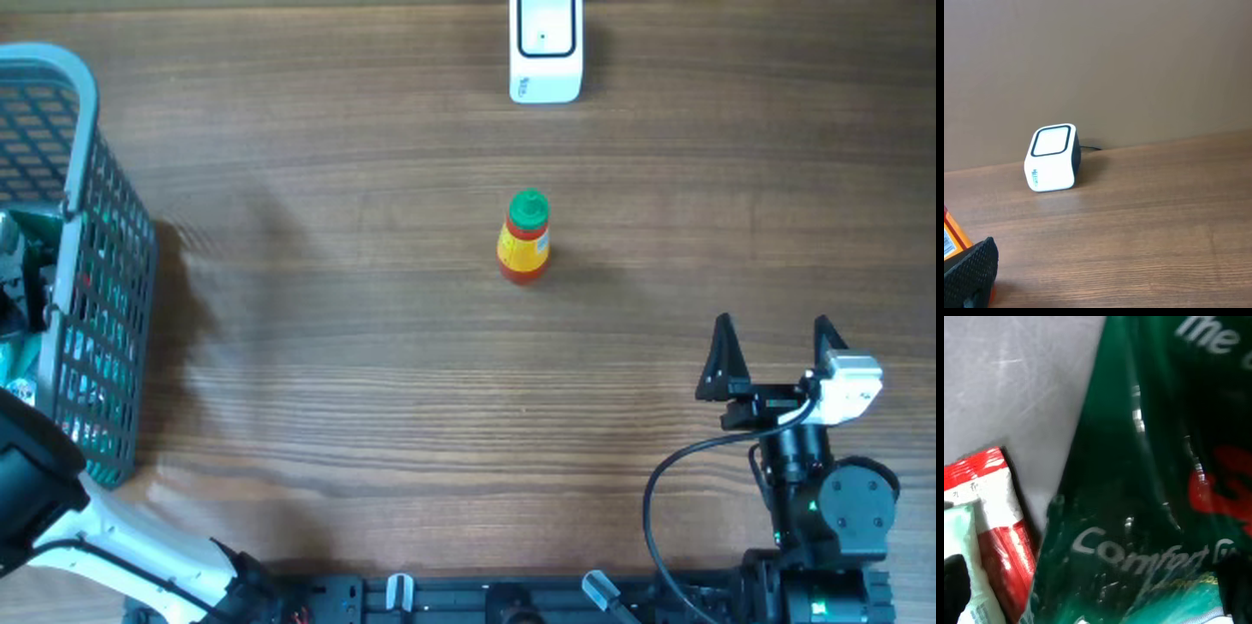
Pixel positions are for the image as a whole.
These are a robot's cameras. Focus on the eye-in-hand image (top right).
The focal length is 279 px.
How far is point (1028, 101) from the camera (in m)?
0.60
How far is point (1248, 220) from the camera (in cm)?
36.5
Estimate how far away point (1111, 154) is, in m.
0.62
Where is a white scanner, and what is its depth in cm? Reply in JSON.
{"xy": [1053, 158], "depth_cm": 49.9}
